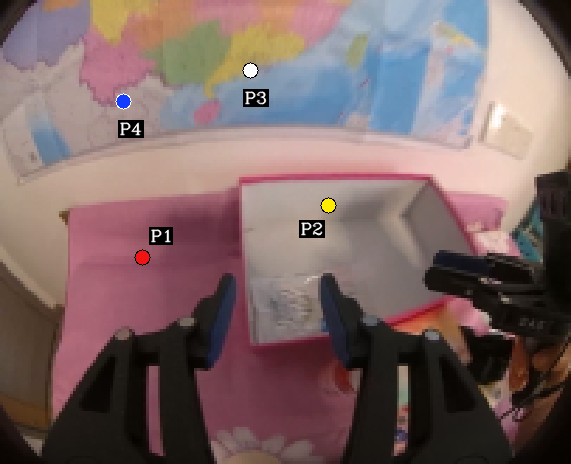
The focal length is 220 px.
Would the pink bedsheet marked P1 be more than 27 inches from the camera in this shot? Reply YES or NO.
NO.

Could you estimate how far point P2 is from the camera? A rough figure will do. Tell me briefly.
The camera is 12 inches from point P2.

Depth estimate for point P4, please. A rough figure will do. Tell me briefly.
Estimated at 8 inches.

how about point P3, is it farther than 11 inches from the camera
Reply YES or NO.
NO.

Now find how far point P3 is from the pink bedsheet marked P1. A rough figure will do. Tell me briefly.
Roughly 12 inches in a straight line.

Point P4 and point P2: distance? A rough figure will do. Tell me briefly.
It comes to 12 inches.

